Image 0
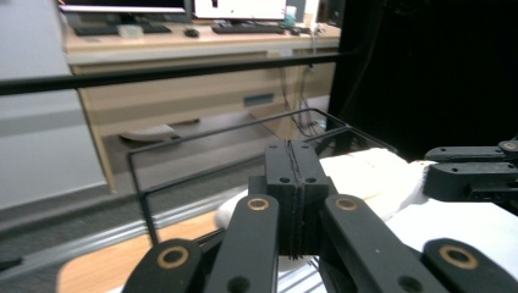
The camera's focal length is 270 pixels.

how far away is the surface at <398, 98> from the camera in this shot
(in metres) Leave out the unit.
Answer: 1.51
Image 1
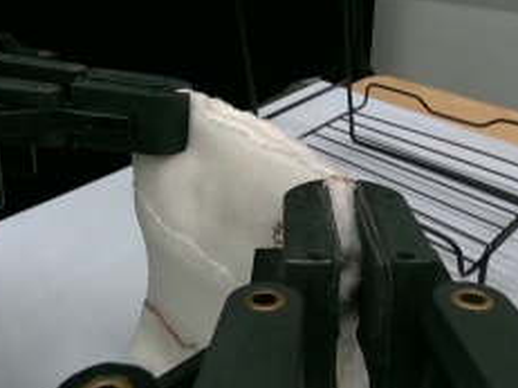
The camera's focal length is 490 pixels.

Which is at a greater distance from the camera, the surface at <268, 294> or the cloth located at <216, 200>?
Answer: cloth located at <216, 200>
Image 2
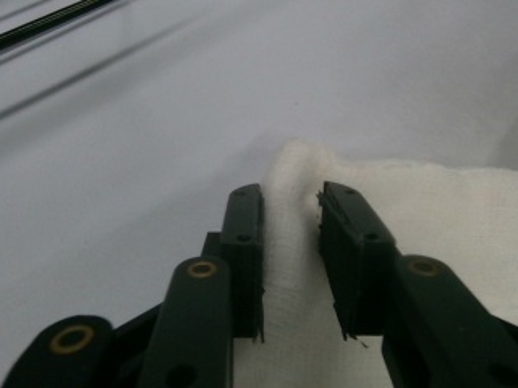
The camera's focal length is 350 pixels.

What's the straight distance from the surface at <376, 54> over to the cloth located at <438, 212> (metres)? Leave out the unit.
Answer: 0.09
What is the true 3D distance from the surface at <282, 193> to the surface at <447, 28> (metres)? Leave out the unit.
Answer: 0.14
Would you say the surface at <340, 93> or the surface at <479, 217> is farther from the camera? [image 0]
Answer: surface at <340, 93>
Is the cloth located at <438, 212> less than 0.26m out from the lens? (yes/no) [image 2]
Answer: yes
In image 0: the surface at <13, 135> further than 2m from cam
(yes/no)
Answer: no
